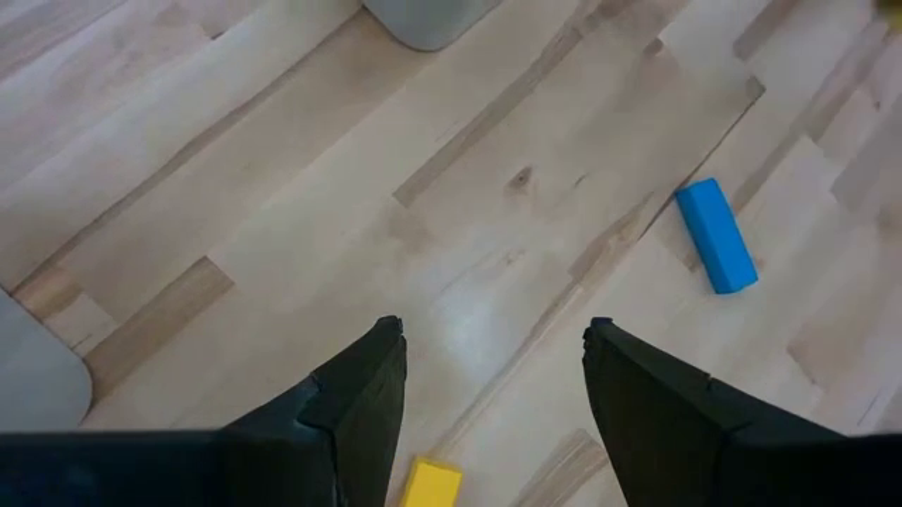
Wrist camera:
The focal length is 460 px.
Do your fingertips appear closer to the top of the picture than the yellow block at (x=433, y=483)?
yes
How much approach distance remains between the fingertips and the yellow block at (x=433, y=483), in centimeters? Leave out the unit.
8.7
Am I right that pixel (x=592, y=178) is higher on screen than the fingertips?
yes
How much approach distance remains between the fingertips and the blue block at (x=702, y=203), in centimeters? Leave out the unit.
19.6
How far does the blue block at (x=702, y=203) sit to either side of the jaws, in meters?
0.152 right
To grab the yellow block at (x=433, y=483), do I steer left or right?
left
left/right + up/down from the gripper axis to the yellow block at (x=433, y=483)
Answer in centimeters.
2.2 left and 13.7 down
